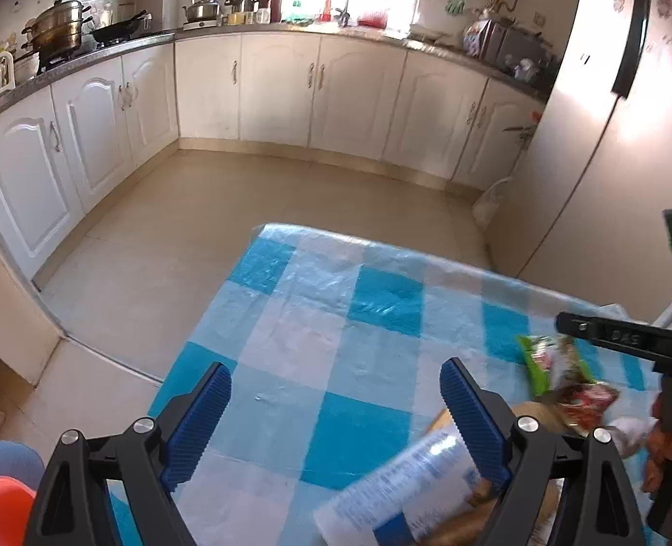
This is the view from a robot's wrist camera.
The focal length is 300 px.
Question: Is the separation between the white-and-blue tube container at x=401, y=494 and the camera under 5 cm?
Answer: Nope

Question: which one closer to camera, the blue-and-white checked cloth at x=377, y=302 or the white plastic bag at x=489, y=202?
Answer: the blue-and-white checked cloth

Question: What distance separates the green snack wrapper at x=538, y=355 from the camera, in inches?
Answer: Estimated at 7.2 in.

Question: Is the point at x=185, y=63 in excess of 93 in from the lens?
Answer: Nope

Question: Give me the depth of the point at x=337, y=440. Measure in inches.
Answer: I'd say 5.6 in.

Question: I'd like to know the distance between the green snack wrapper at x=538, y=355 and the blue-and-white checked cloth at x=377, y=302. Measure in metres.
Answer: About 0.138 m, straight-line.

